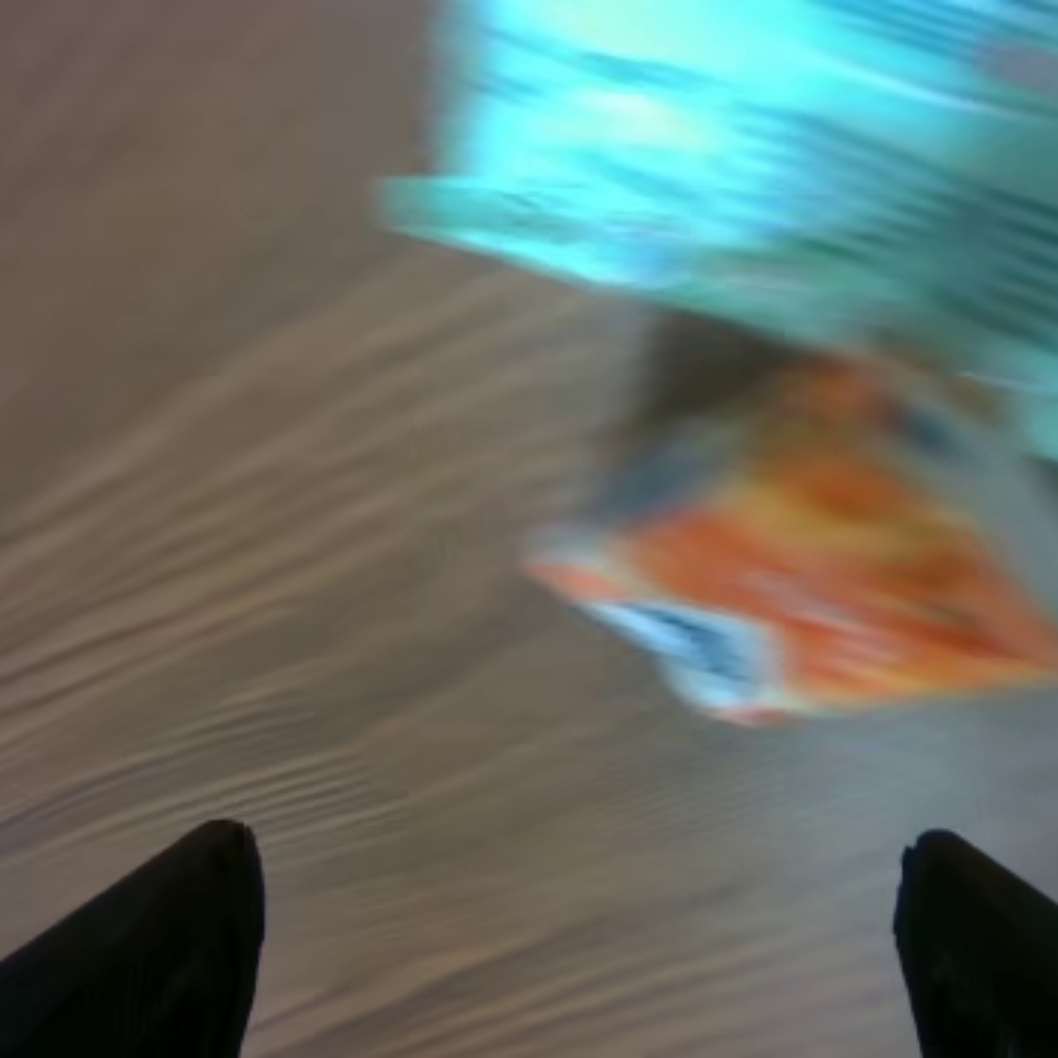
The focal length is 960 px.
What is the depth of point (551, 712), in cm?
22.1
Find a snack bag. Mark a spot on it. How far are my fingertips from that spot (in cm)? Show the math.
Where the fingertips would meet: pixel (586, 875), depth ≈ 9.5 cm
Snack bag: pixel (815, 548), depth ≈ 17.9 cm
Ahead = object depth - fingertip depth = 17.9 - 9.5 = 8.4 cm
Right of the fingertips ≈ 4.3 cm
Down from the fingertips ≈ -3.0 cm
Total distance = sqrt(ahead^2 + right^2 + down^2) = sqrt(8.4^2 + 4.3^2 + (-3.0)^2) = 9.9 cm
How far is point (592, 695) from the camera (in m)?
0.216
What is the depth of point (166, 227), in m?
0.195
